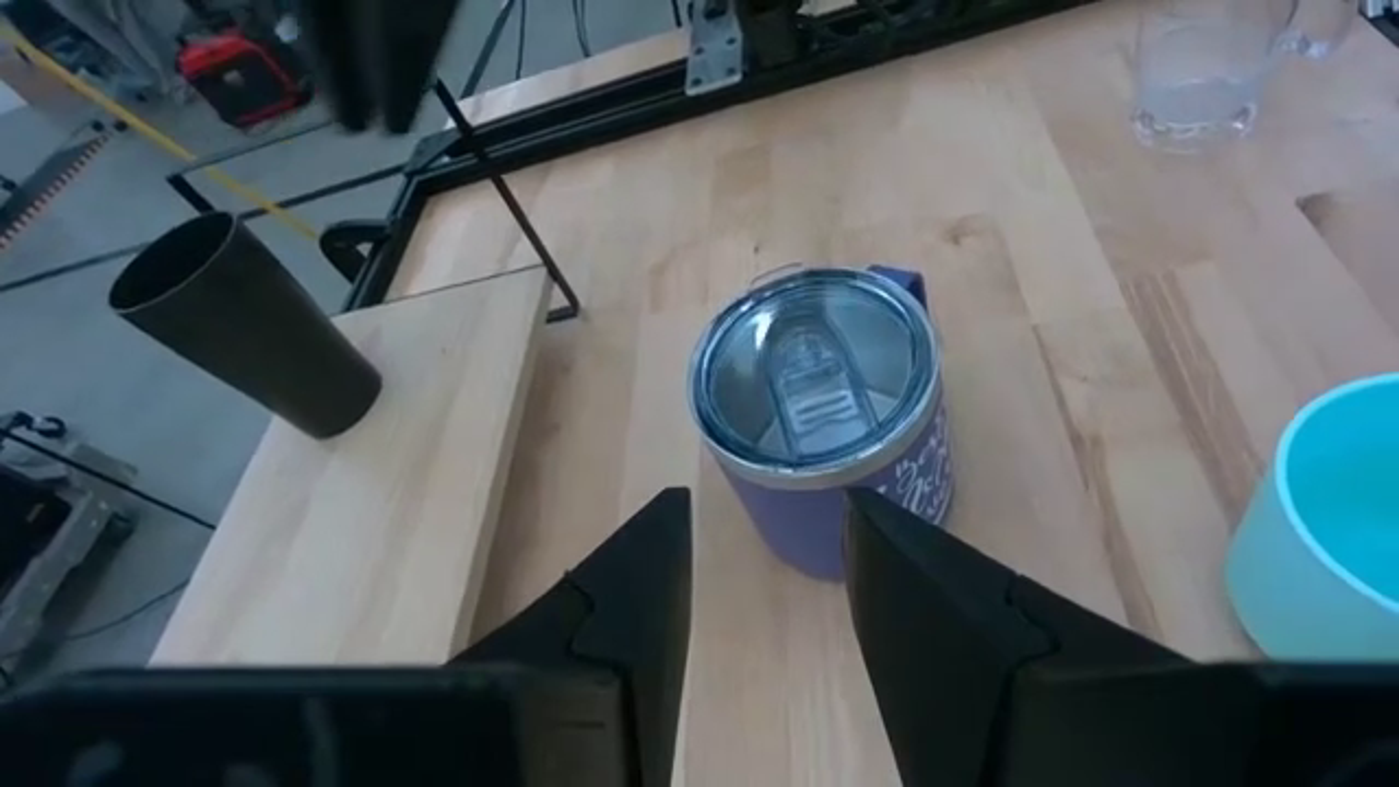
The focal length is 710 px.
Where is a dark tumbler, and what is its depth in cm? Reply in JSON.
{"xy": [206, 291], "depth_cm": 34.9}
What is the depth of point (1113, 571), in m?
0.293
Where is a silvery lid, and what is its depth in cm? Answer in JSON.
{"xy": [814, 363], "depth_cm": 28.0}
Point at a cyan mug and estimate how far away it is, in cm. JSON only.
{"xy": [1314, 554], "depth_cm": 19.6}
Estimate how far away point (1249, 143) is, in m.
0.402
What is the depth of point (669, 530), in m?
0.089
